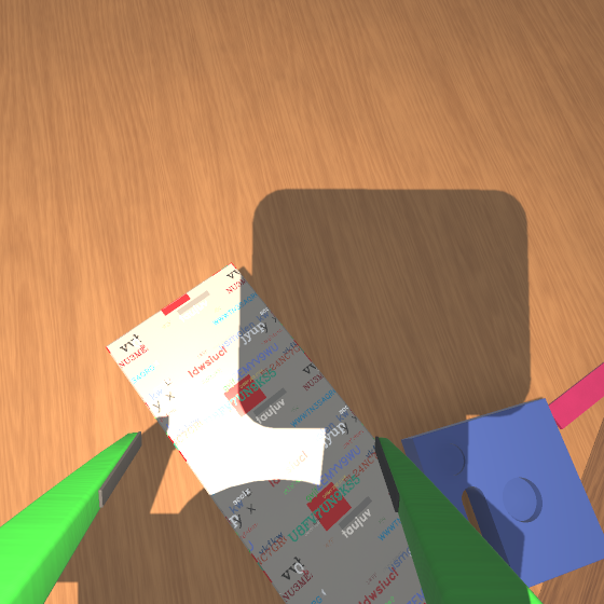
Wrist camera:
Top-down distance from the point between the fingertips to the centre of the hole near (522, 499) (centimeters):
21.2
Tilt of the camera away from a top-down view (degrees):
20
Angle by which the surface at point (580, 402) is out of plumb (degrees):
90
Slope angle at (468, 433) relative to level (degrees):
0
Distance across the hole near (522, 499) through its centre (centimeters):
3.3
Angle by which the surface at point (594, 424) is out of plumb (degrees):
89
